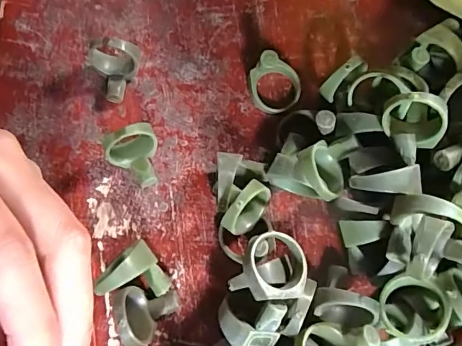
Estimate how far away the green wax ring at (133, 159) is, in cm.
18.6
